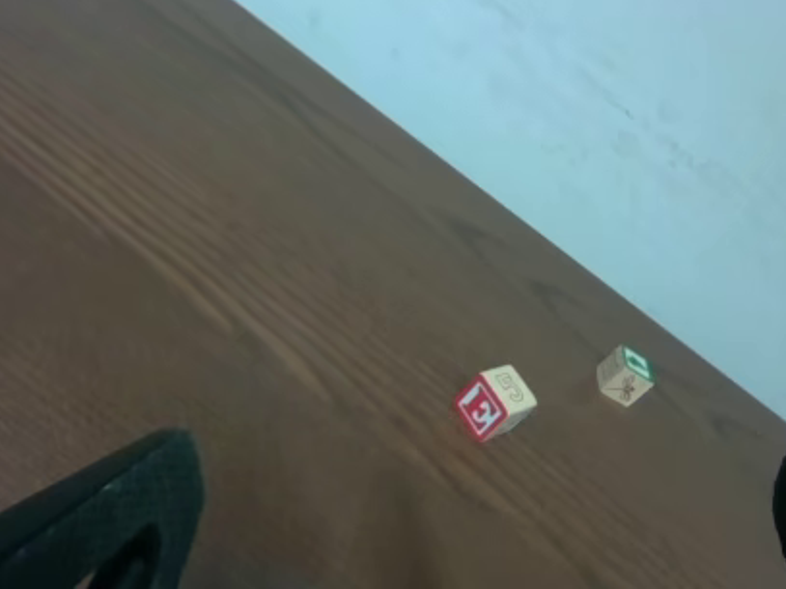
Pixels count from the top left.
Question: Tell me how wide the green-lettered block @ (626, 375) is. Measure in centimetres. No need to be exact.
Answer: Probably around 4 centimetres.

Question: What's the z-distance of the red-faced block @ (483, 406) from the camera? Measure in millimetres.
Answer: It's 357 millimetres away.

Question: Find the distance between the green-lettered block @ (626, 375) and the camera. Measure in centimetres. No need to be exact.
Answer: 47 centimetres.

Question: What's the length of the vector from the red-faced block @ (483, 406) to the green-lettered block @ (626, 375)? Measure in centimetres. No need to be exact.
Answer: Around 16 centimetres.

